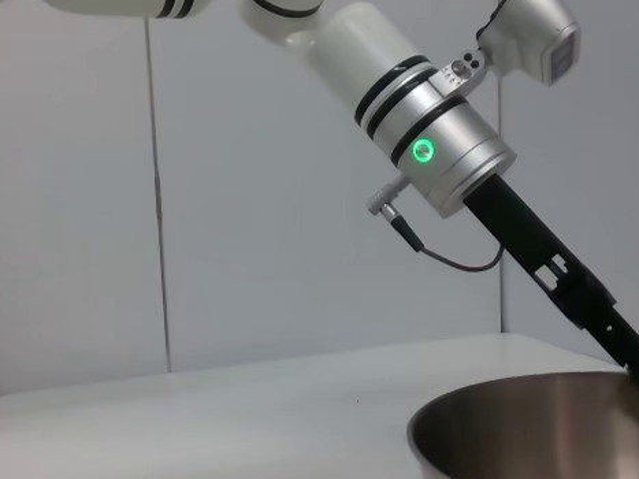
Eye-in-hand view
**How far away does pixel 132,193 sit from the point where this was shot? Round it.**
88cm

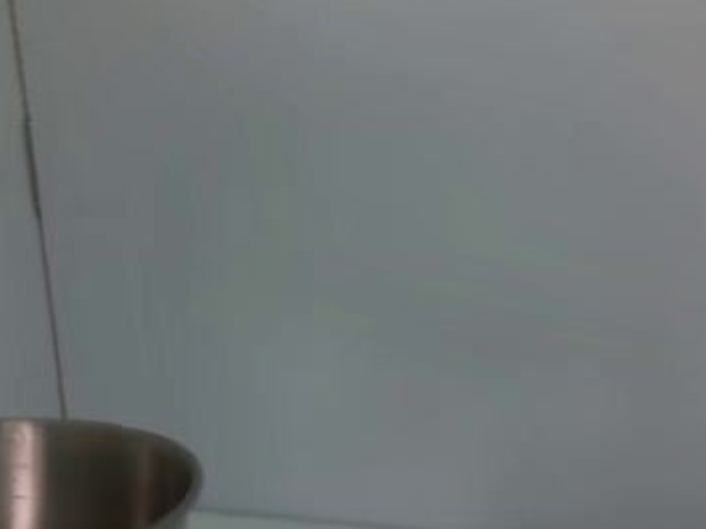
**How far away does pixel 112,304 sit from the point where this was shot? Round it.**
63cm

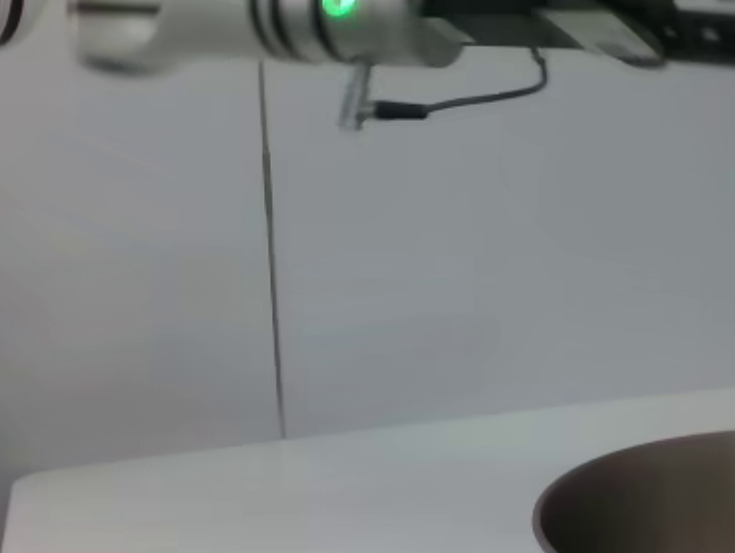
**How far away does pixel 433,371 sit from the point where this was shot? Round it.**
94cm

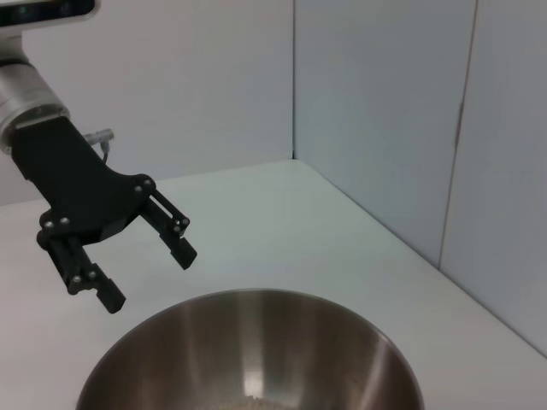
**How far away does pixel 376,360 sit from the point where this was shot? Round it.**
39cm

